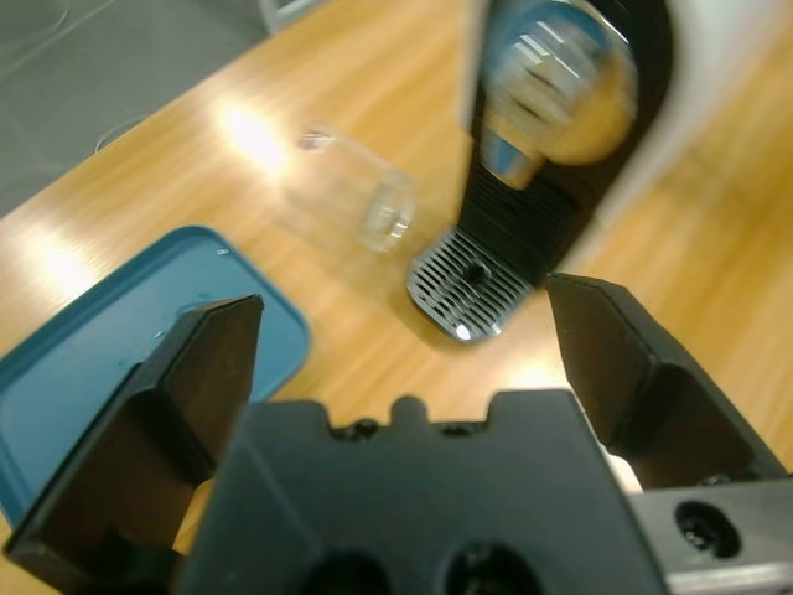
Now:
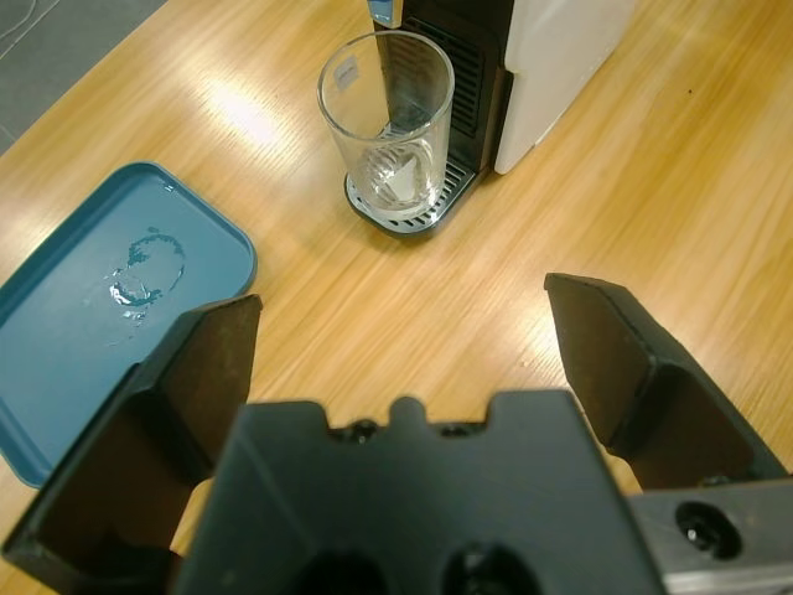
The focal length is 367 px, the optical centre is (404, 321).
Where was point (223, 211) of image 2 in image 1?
[278, 285]
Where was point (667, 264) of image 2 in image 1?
hidden
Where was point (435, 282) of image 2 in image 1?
[485, 384]
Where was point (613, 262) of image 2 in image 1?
hidden
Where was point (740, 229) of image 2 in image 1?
[766, 366]
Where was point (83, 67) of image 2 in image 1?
[107, 80]
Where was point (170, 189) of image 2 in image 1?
[224, 254]
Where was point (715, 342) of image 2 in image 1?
hidden
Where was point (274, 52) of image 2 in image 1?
[340, 135]
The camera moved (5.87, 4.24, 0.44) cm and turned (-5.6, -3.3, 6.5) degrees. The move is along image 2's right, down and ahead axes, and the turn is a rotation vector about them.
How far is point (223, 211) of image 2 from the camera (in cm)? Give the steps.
Match in image 1: (278, 285)
Lens distortion: small
With the camera's turn undone = (278, 285) rotated by (5.6, 3.3, -6.5) degrees = (295, 263)
Shift in x = 295 - 223 = 72 px
Pixels from centre = 295 - 404 = -109 px
Depth = (focal length · move right - pixels from centre · move ahead) / shift = (367 · 5.87 - (-109) · 0.44) / 72 = (2154.29 - (-47.96)) / 72 = 2202.25 / 72 = 30.6 cm
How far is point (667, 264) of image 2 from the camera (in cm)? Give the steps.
Match in image 1: hidden, so can't triangulate
Estimated depth ≈ 26.5 cm
